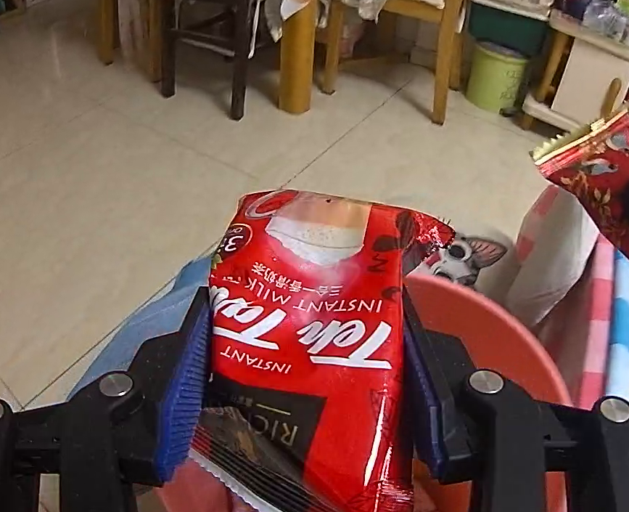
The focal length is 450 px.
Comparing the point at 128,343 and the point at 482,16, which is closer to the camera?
the point at 128,343

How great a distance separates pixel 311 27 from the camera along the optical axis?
4.023ft

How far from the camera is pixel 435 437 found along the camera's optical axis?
0.242ft

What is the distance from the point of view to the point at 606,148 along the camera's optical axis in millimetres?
112

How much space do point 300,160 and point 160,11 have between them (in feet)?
2.265

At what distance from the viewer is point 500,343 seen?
26.1 centimetres

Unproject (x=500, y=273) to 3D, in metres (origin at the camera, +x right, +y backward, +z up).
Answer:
(0.268, -0.606, -0.032)

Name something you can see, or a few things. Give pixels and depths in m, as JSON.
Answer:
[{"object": "pink basin", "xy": [515, 359], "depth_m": 0.253}, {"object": "red milk-tea packet", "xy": [313, 344], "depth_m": 0.097}]

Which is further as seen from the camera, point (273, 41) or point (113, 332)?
point (273, 41)

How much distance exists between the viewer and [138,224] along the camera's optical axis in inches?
39.62

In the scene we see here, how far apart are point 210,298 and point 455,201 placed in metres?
1.137

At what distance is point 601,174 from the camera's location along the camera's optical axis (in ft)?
0.359

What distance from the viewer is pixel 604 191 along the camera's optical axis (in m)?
0.109

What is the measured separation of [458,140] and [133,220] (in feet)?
3.383

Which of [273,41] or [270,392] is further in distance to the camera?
[273,41]

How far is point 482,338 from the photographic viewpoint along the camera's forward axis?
269 millimetres

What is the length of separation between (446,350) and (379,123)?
1.403 meters

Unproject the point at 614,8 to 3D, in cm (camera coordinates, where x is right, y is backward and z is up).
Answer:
(100.9, -105.5, 76.5)
